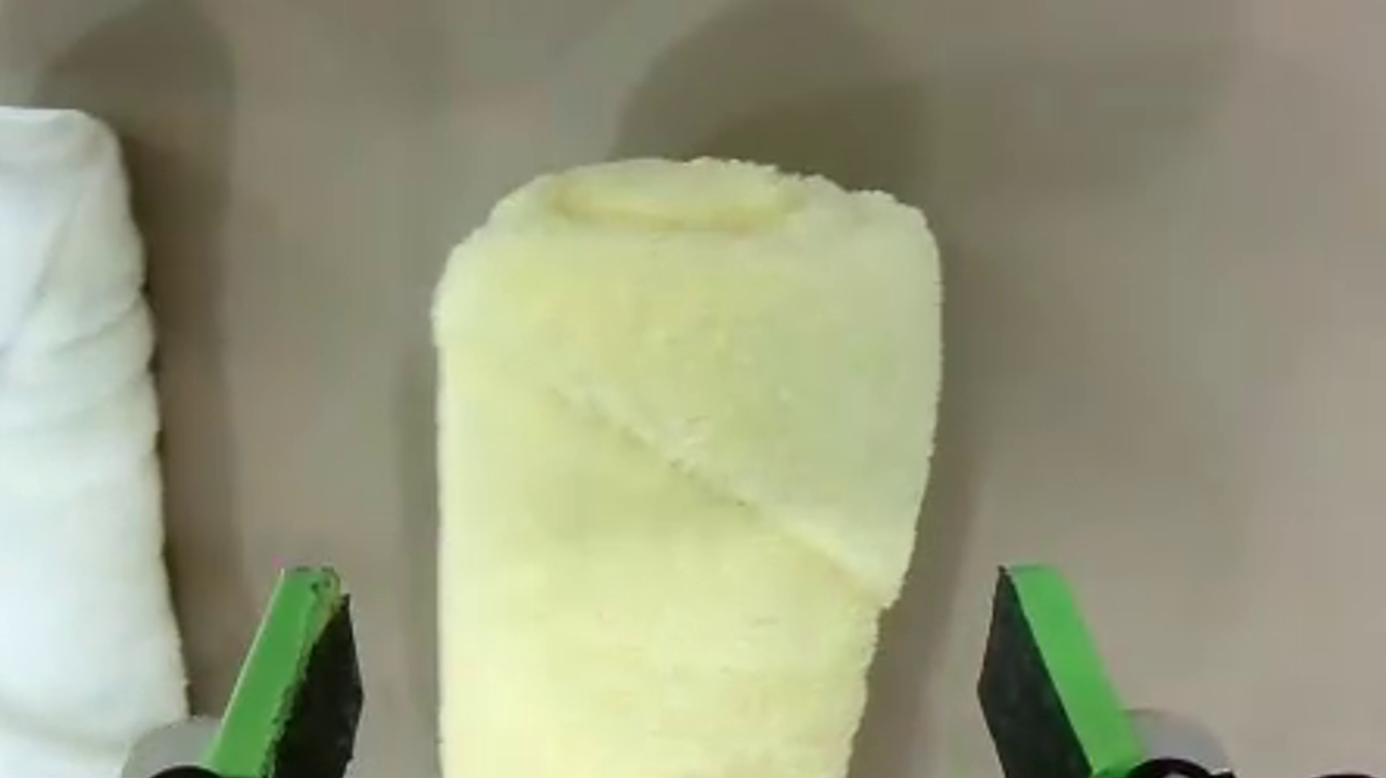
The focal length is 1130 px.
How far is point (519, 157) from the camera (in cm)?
21.9
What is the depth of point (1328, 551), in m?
0.20
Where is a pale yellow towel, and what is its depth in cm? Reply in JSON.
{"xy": [682, 473], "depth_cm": 15.4}
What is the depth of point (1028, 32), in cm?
18.6
